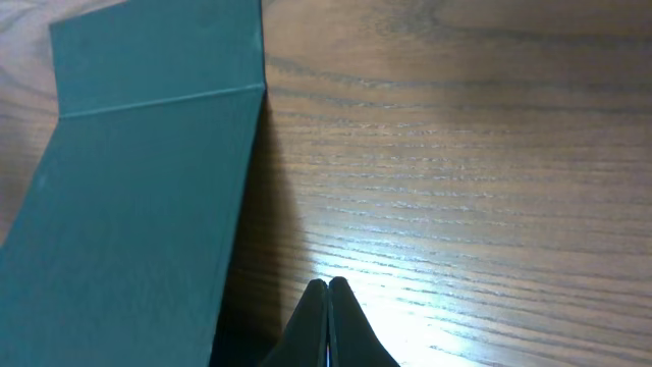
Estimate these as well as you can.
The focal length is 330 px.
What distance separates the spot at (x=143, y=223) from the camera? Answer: 199 millimetres
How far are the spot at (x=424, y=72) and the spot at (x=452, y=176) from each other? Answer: 57 millimetres
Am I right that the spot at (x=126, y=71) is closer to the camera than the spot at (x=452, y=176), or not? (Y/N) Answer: N
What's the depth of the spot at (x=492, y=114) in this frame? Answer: 165 millimetres
